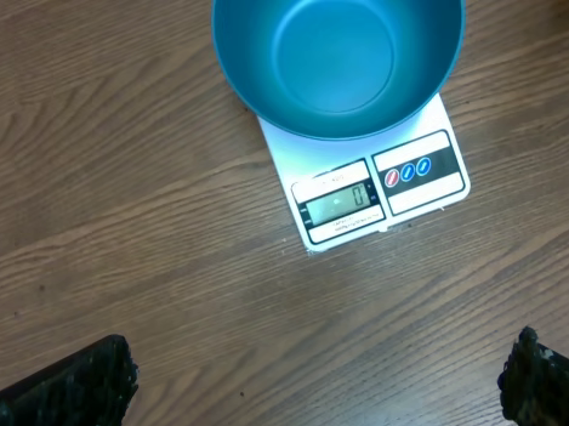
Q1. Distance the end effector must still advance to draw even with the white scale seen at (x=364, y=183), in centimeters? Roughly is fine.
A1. Around 24 cm

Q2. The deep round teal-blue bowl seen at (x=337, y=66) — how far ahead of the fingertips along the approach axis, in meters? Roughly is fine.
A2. Around 0.28 m

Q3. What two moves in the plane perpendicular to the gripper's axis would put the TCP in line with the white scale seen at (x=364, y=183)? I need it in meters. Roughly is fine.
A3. 0.03 m to the right, 0.05 m down

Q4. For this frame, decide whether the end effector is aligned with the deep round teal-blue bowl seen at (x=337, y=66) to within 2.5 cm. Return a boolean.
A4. False

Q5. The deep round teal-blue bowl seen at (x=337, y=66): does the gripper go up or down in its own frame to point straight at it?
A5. Up

